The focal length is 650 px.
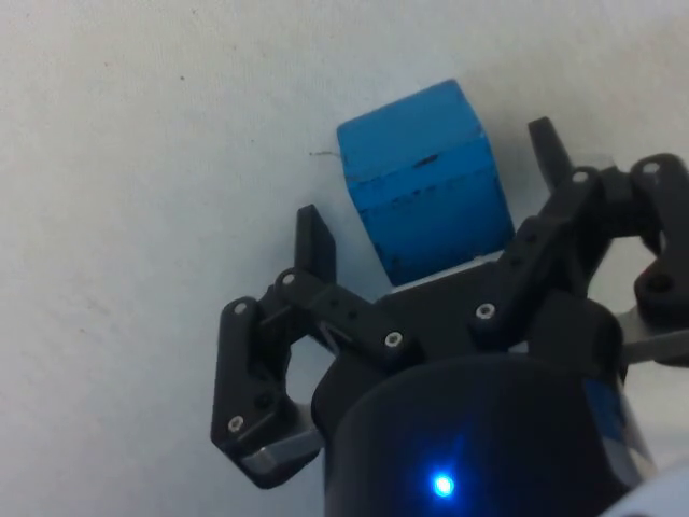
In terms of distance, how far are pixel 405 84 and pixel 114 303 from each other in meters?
0.165

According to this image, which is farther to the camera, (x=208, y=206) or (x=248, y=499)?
(x=248, y=499)

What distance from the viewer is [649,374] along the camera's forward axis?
0.359 meters

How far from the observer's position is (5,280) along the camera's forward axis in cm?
29.3

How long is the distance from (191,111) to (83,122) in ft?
0.135

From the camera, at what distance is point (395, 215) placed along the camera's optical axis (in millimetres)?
228

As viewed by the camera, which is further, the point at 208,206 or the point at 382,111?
the point at 208,206

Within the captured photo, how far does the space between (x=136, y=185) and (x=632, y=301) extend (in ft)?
0.790

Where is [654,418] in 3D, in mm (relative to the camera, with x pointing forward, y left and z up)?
(381, -177, -86)

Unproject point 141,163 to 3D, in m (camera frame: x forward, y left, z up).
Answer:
(0.264, 0.082, 0.043)

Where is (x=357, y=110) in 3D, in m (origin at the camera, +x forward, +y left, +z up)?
(0.257, -0.004, 0.063)

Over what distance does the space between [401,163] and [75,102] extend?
126 millimetres

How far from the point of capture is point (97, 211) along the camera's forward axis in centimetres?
27.6

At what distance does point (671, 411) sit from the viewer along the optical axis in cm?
37.9

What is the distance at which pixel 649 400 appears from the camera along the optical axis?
372mm

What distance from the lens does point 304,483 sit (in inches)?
15.53

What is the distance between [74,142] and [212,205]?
0.058 meters

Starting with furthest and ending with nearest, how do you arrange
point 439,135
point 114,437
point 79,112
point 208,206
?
1. point 114,437
2. point 208,206
3. point 79,112
4. point 439,135

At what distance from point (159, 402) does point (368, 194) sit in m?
0.188

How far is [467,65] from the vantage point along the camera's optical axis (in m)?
0.250

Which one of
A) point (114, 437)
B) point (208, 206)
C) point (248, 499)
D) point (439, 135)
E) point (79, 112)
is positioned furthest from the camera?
point (248, 499)

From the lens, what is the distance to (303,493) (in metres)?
0.400

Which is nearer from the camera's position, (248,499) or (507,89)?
(507,89)
